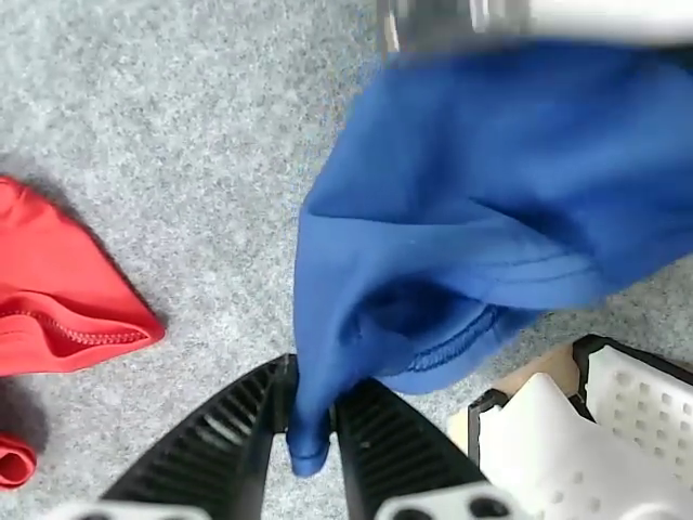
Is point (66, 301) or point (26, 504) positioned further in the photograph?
point (26, 504)

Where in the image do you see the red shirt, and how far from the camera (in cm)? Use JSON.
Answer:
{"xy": [60, 303], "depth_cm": 20.1}

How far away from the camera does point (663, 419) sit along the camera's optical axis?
7.93 inches

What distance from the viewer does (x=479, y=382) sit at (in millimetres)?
221

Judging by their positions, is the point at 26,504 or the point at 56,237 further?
the point at 26,504

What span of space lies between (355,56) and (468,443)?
171mm

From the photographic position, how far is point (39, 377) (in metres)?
0.236

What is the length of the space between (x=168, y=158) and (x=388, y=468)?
162mm

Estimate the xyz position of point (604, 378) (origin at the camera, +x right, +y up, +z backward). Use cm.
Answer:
(11.1, -5.0, -20.3)

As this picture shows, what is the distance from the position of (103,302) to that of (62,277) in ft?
0.062

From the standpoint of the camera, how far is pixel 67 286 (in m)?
0.202

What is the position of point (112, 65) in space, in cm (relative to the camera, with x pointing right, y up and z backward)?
(-8.7, 7.4, -19.4)

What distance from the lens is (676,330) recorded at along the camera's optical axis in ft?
0.695

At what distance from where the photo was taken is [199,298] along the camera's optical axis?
0.742ft

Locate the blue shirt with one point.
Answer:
(487, 216)

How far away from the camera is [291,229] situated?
21.1cm

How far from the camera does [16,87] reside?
200mm

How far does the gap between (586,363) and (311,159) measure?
0.144 metres

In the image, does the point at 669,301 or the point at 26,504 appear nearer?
the point at 669,301
